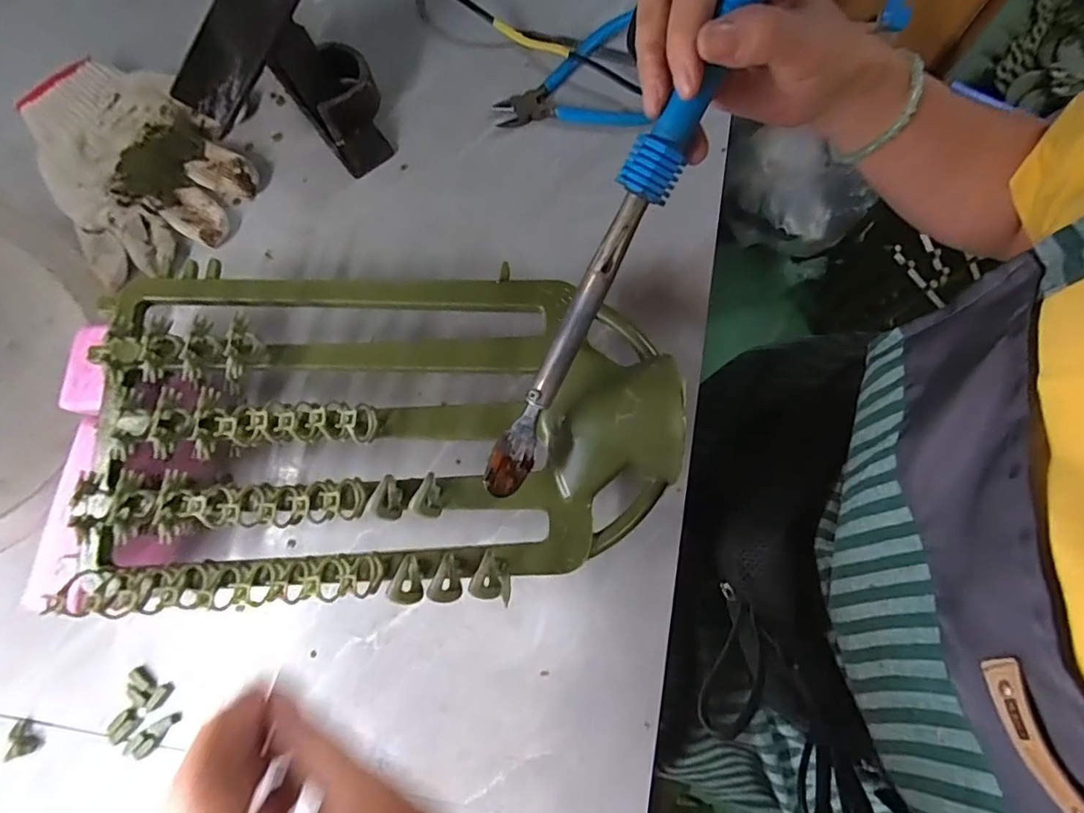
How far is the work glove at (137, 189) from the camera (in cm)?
43.5
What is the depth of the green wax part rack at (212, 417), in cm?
32.8
